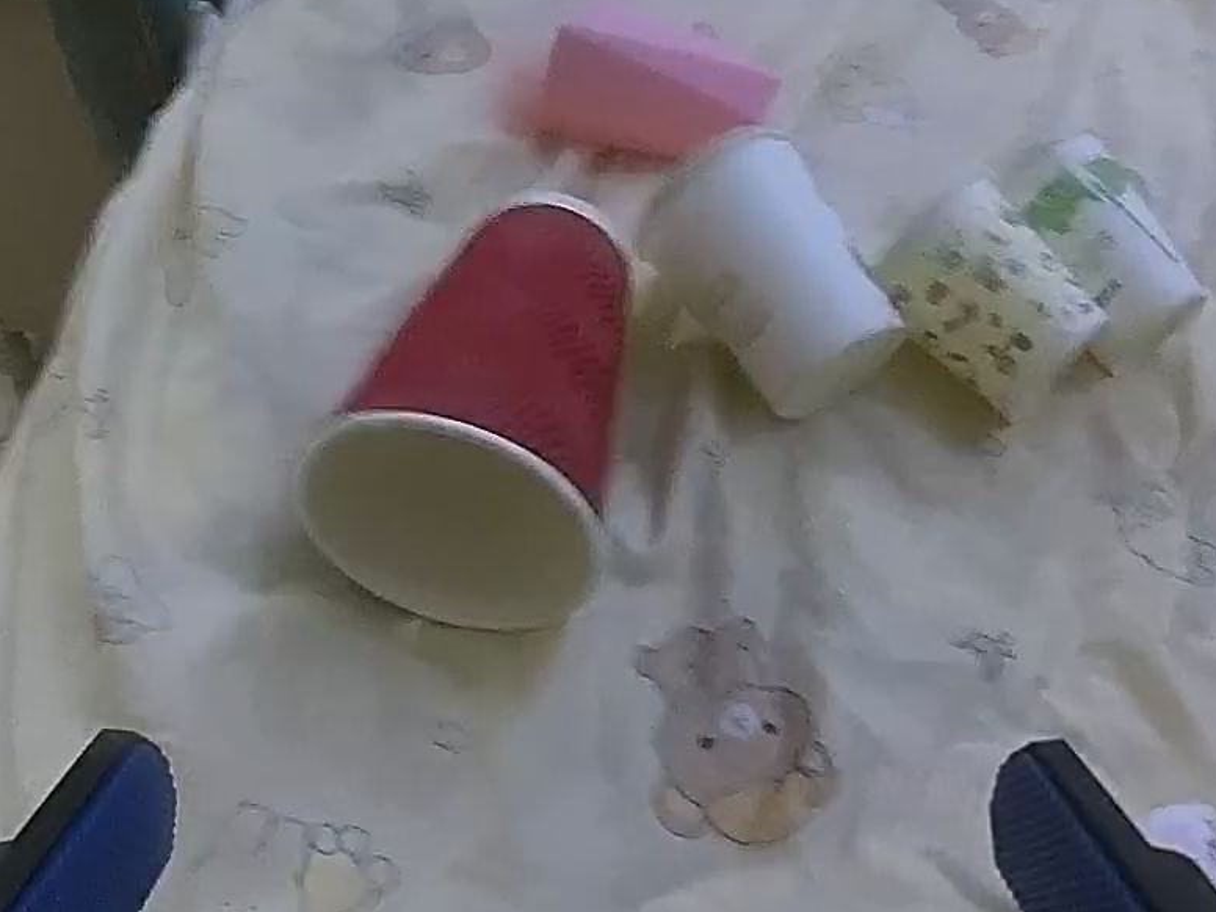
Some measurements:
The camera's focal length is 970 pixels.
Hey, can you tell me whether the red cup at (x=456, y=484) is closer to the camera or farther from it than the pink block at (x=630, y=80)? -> Closer.
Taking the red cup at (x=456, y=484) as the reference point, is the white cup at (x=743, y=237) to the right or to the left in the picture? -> Right.
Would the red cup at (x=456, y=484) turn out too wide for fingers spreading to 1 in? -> Yep.
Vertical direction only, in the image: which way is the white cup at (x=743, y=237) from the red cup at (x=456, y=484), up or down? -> Up.
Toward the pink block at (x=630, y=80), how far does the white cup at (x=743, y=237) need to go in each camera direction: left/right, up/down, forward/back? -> Left: 1.3 in, then up: 3.5 in, then forward: 3.1 in.
